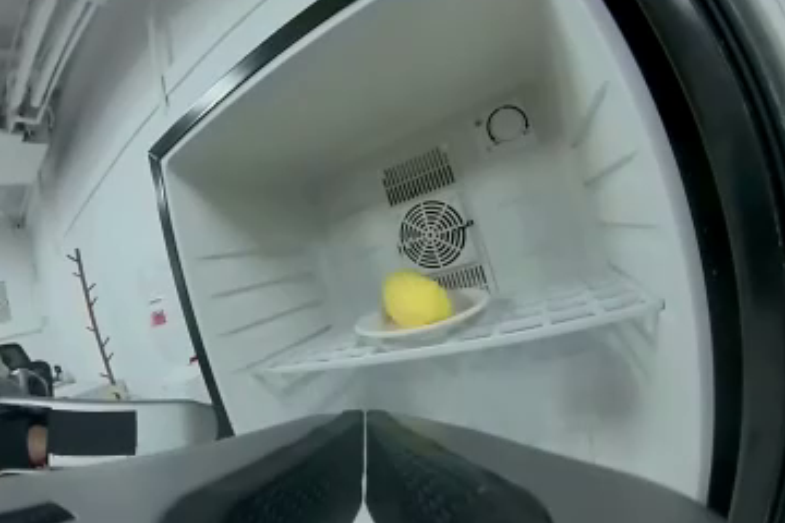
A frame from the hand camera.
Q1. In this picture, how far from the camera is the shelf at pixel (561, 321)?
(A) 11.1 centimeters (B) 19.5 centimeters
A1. B

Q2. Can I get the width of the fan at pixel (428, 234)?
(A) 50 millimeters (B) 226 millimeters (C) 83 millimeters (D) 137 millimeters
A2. C

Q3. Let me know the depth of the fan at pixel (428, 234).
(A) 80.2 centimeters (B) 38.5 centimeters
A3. B

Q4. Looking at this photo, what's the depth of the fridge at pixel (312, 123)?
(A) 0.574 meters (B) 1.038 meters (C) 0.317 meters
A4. C

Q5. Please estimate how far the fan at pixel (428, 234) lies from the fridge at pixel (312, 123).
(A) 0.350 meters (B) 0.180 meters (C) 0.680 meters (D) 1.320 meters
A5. B

